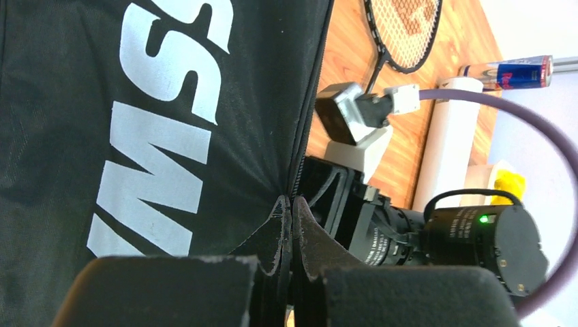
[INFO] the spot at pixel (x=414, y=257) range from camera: 221mm
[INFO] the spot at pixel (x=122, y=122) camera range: 178mm
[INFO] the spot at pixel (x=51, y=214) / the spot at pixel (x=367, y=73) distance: 334mm
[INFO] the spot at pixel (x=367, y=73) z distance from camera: 364mm
